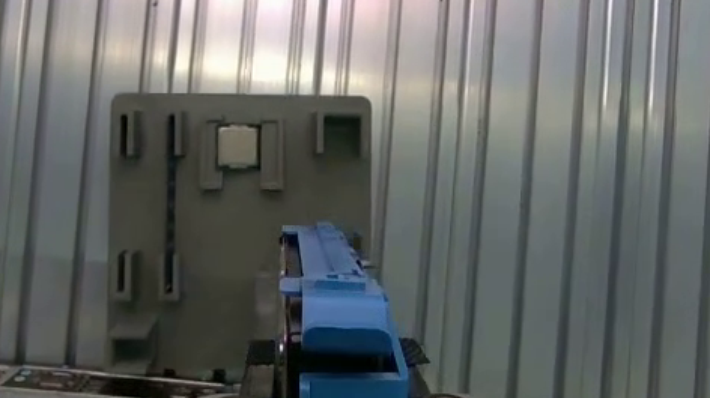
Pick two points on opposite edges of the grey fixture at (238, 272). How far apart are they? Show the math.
Actual size ≈ 22.5 cm
Endpoints: (236, 379), (242, 95)
Size in pixels = √((242 − 236)² + (379 − 95)²) = 284 px
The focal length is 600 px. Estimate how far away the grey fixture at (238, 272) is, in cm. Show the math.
Depth = focal length × actual size ÷ size in pixels = 600 × 22.5 ÷ 284 = 47.5 cm
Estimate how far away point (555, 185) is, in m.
0.49
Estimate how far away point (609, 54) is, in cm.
49.5
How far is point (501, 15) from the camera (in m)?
0.49
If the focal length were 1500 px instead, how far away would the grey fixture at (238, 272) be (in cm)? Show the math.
Depth = focal length × actual size ÷ size in pixels = 1500 × 22.5 ÷ 284 = 118.8 cm
